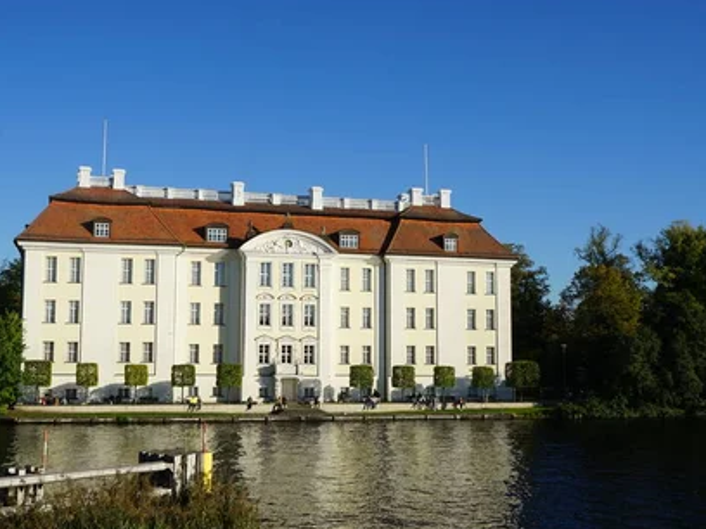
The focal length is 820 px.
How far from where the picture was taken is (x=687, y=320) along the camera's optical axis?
62084 mm

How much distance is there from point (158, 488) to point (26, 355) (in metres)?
43.2

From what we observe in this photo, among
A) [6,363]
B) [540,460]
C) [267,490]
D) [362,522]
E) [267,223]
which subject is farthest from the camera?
[267,223]

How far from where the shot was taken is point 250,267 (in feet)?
197

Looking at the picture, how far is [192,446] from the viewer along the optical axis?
36.4 metres

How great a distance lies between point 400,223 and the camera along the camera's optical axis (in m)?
65.2

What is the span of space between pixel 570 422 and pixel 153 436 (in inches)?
1092

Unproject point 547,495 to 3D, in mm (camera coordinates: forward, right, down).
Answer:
(26098, 6088, 7250)

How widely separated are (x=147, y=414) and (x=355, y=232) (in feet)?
73.3

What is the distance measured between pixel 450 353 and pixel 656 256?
2619cm

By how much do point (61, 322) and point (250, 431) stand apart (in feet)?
65.1

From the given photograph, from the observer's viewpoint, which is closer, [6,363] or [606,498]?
[606,498]

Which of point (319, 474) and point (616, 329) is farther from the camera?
point (616, 329)

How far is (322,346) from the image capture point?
61024mm

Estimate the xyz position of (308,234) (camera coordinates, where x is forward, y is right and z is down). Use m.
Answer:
(60.70, -3.31, -2.26)

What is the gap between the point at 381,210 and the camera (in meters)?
69.0

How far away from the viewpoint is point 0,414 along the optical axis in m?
48.2

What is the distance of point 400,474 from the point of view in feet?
96.3

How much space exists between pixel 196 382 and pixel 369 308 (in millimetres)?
14574

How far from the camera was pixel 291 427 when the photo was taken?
156 feet

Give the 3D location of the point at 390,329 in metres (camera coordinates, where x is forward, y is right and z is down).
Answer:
(63.63, 2.86, 5.04)

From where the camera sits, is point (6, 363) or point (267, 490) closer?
point (267, 490)

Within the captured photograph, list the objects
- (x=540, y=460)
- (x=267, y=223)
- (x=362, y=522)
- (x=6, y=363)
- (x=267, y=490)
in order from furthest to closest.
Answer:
1. (x=267, y=223)
2. (x=6, y=363)
3. (x=540, y=460)
4. (x=267, y=490)
5. (x=362, y=522)
